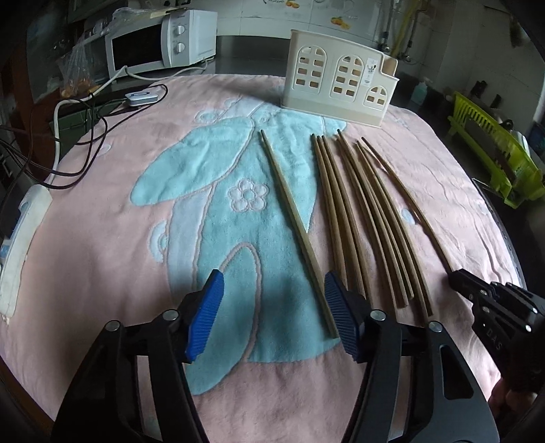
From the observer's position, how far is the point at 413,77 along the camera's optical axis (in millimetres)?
763

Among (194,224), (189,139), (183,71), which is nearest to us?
(194,224)

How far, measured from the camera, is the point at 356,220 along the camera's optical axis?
0.18 m

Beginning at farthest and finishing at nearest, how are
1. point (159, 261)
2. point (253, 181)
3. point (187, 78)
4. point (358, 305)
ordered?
point (187, 78) > point (253, 181) > point (159, 261) > point (358, 305)

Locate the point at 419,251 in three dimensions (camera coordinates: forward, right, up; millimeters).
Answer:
(169, 142, -30)

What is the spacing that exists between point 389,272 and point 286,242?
9.0cm

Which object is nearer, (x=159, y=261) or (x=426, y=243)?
(x=159, y=261)

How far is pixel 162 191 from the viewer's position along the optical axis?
0.18 metres

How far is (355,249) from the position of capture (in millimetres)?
158

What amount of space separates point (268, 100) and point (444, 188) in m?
0.34

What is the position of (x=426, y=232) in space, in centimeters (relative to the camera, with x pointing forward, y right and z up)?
(18.5, 16.5, -1.3)

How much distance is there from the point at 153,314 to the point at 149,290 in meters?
0.02

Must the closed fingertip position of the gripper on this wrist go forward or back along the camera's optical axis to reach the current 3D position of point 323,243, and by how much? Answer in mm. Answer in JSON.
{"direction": "forward", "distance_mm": 34}

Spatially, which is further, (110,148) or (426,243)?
(110,148)

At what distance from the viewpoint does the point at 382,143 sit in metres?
0.29

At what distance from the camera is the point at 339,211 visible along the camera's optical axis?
18.4 cm

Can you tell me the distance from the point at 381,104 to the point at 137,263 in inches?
16.16

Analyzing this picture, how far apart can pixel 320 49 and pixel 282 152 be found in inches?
7.38

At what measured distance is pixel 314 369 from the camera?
105mm

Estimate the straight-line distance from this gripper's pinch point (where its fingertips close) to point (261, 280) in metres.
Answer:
0.01

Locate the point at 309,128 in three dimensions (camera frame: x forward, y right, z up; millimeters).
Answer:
(278, 49, 131)

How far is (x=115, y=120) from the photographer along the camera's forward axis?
0.27 m

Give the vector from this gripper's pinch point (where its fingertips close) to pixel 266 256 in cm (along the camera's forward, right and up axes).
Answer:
(2.2, -0.6, 0.8)

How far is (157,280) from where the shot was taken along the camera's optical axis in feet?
0.42

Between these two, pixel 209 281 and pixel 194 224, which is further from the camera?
pixel 194 224

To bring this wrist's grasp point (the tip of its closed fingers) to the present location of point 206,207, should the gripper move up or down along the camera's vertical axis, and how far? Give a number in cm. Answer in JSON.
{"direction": "up", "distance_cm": 4.6}

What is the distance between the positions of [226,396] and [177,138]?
272 mm
